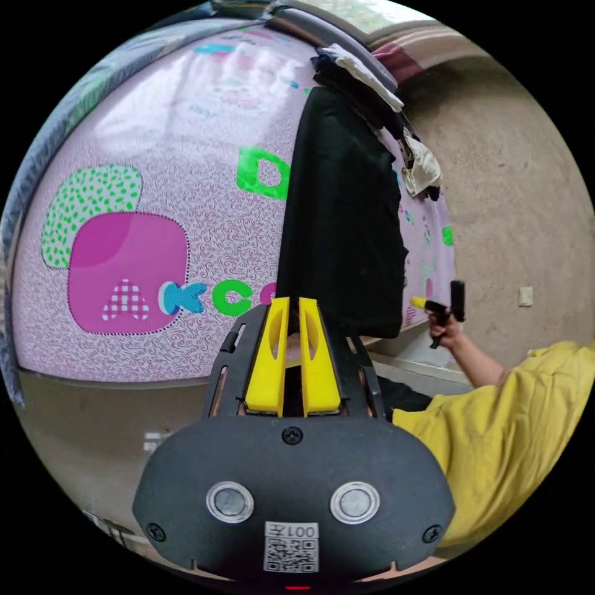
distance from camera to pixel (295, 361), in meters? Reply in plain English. From where the picture was taken, pixel (295, 361) is about 0.23 m away.
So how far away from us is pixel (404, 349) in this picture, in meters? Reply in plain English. From the viewpoint of this photo, pixel (404, 349) is 1.02 m away.
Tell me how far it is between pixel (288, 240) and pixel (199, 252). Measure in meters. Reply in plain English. The distance of pixel (288, 240) from pixel (199, 252) is about 0.10 m.
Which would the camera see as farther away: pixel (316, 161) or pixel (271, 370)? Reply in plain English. Of pixel (316, 161) and pixel (271, 370), the one with the larger depth is pixel (316, 161).
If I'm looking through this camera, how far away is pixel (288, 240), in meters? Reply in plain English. The distance from the camera to pixel (288, 240) is 0.21 m.
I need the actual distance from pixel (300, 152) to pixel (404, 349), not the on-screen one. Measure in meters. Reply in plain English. Straight-line distance, pixel (300, 152) to pixel (404, 349): 1.20 m.
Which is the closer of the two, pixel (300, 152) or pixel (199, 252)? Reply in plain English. Of pixel (300, 152) and pixel (199, 252), the shallower in depth is pixel (199, 252).
